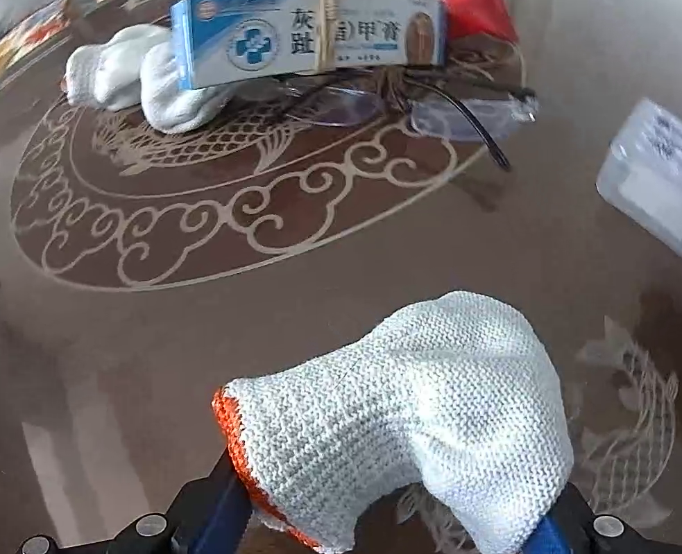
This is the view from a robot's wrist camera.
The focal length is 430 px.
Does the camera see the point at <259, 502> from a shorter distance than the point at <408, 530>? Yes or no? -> yes
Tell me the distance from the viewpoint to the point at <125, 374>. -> 155 mm
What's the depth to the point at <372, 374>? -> 94 mm
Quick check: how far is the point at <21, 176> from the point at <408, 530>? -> 322 mm
